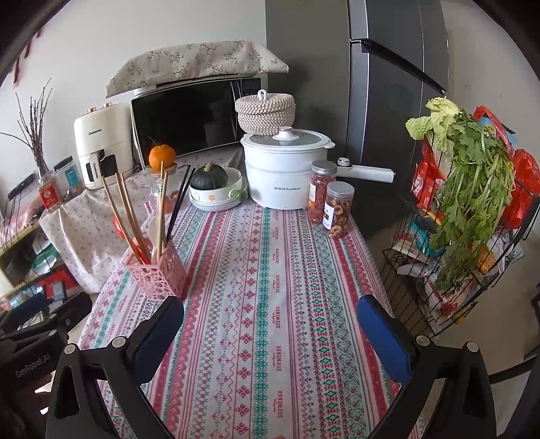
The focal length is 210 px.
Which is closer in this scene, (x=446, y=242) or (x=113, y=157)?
(x=446, y=242)

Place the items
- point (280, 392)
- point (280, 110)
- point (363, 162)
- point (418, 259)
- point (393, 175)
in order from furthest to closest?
point (363, 162), point (393, 175), point (280, 110), point (418, 259), point (280, 392)

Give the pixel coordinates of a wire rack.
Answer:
(409, 269)

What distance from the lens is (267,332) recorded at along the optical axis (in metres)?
0.294

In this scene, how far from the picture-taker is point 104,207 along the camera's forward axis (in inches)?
22.64

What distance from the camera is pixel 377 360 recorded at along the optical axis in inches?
9.26

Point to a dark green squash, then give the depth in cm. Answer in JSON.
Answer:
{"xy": [208, 176], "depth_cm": 50.8}

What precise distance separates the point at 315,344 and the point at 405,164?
2.768ft

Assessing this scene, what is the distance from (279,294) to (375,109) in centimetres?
59.1

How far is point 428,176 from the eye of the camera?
1.098ft

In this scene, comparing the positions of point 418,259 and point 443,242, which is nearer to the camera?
point 443,242

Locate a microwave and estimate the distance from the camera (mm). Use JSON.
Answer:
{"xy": [196, 122], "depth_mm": 574}

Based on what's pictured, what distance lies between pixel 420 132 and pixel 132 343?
451mm

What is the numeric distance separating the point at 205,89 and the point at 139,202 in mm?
458

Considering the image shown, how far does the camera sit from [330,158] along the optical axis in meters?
0.681

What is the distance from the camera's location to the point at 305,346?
0.273 m

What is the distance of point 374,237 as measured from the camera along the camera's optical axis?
89.2 centimetres

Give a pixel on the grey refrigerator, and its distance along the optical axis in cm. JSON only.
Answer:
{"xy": [388, 84], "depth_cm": 45.0}

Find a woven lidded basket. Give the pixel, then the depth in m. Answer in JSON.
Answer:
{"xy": [265, 111], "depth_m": 0.444}

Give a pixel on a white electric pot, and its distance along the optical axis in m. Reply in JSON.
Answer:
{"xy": [285, 172], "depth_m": 0.456}

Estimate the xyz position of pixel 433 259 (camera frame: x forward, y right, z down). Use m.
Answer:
(0.370, 0.373, 0.050)

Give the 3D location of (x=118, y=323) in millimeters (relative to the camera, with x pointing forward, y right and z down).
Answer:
(285, -284, 160)

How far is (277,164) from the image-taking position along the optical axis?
1.462 feet
